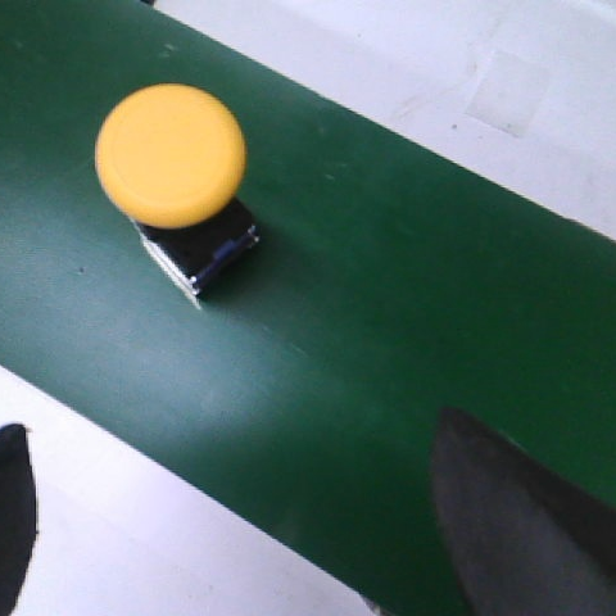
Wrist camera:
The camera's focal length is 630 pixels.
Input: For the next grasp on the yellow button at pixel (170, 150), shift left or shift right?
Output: Left.
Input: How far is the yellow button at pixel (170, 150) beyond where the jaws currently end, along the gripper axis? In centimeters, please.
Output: 5.9 cm.
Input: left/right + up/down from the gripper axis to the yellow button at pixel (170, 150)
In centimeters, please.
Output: Left: 1.7 cm, up: 4.9 cm.
